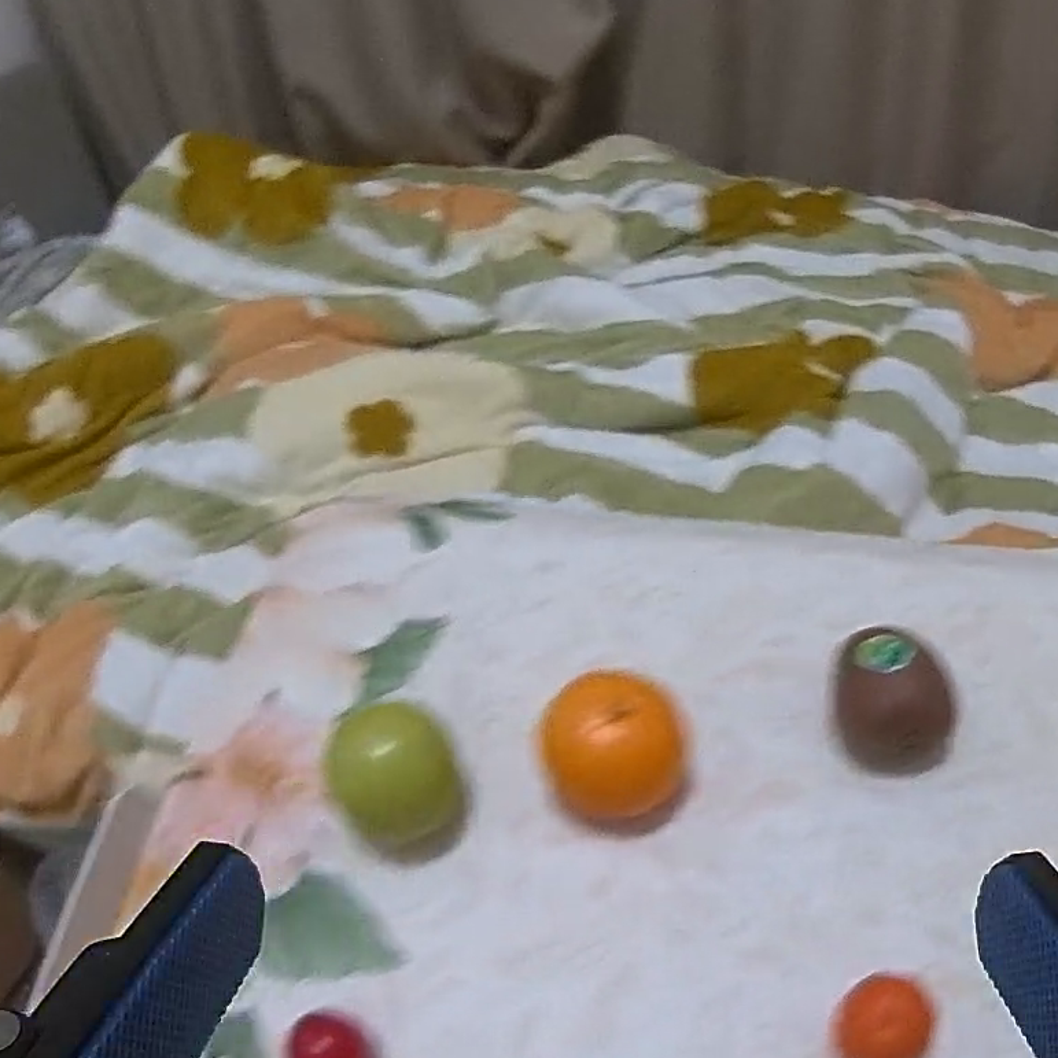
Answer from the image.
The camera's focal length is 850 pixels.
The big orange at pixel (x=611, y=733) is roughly 5.5 centimetres across.
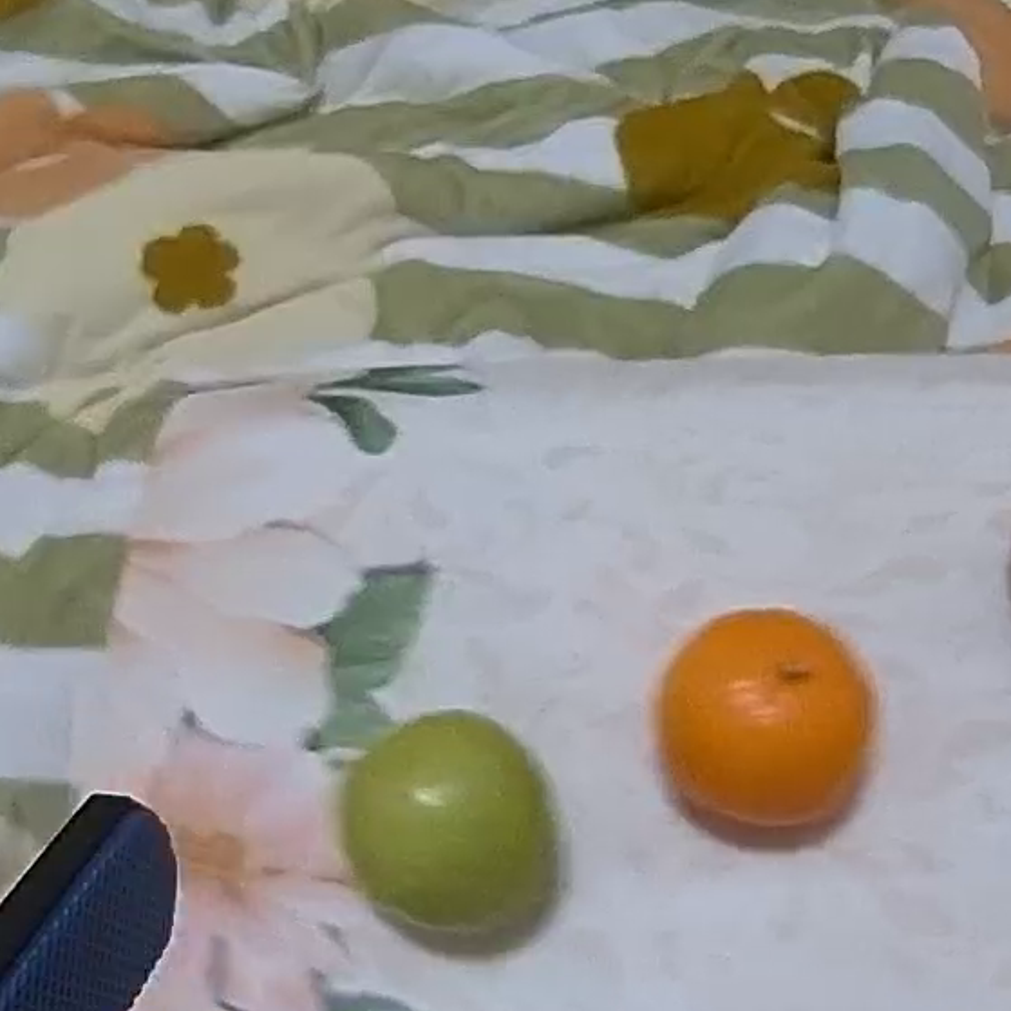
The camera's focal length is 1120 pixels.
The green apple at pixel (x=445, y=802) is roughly 5.1 centimetres across.
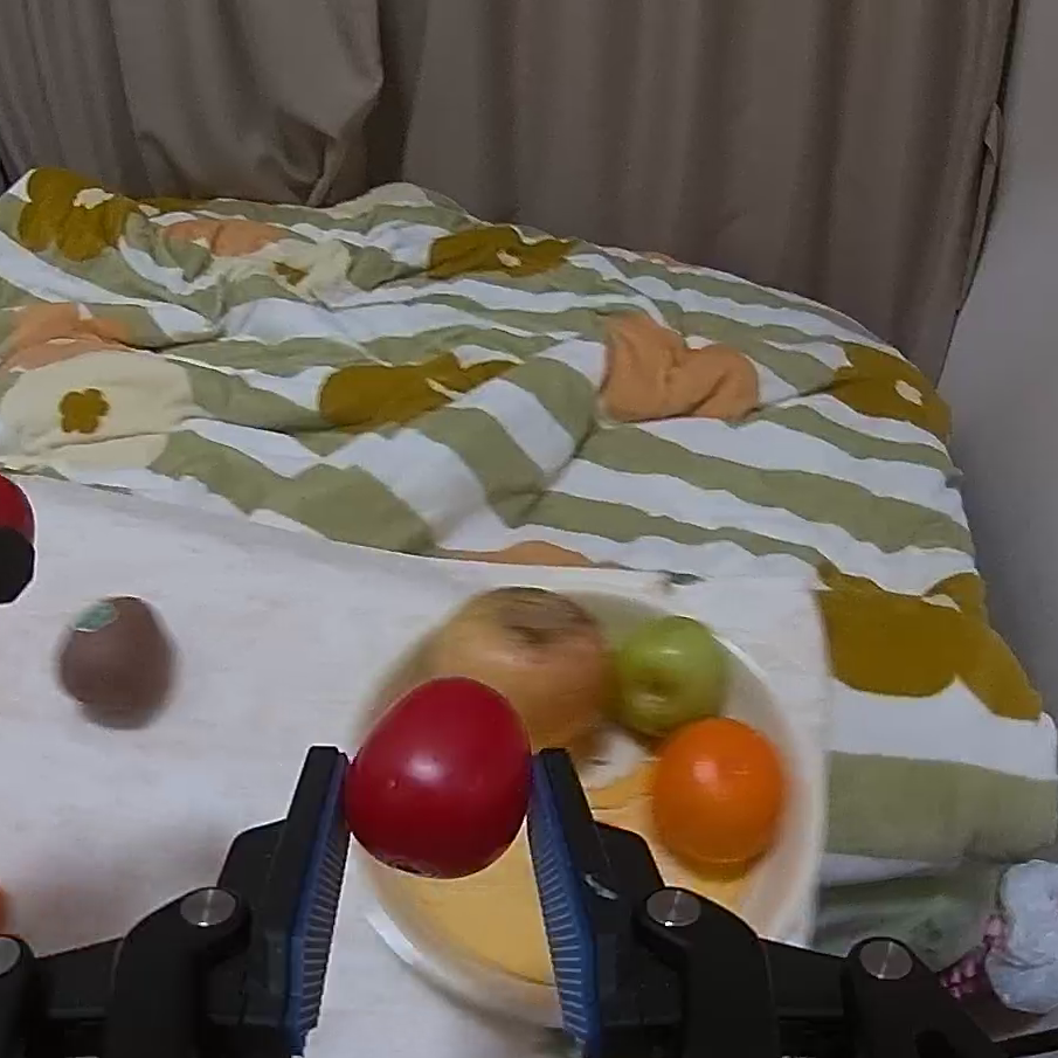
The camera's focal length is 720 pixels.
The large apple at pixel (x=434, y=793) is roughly 2.7 centimetres across.
